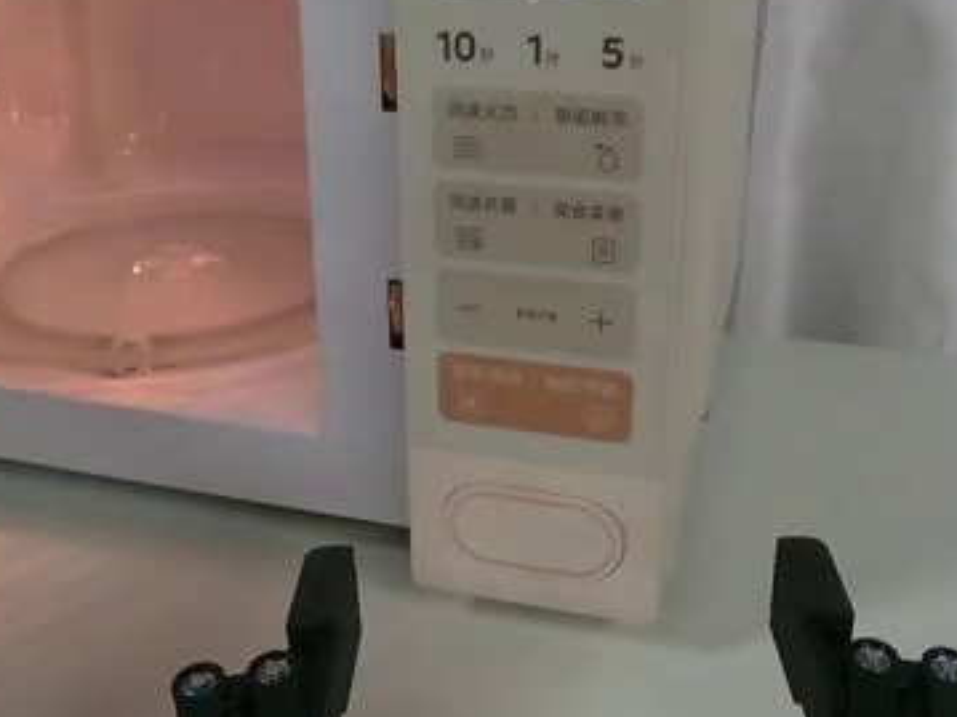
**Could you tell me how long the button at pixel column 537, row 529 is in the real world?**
5.6 centimetres

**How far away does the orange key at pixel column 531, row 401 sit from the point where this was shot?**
31.5 centimetres

